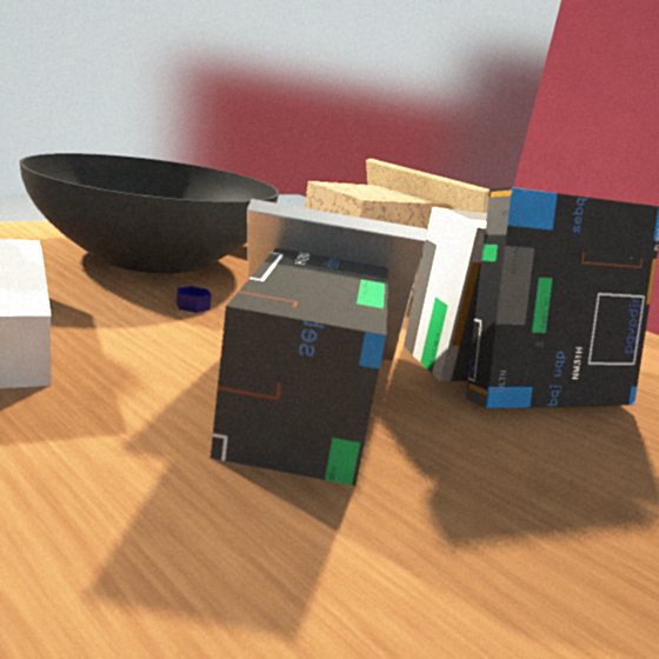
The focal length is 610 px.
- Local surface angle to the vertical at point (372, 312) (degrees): 90
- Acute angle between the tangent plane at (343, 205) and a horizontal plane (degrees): 90
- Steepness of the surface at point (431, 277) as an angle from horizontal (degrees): 90
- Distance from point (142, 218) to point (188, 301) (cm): 5.8
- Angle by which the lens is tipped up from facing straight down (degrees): 70
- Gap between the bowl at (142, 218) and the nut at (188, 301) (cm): 2.8
